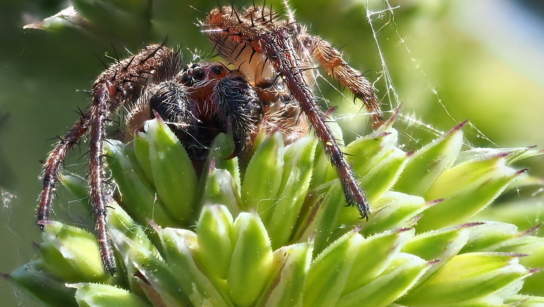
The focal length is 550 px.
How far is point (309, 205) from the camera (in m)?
0.02
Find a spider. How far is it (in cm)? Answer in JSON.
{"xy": [216, 101], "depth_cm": 1.7}
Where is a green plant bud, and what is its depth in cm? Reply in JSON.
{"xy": [291, 191], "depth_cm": 1.5}
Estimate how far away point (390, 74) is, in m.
0.02
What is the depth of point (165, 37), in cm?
2.3
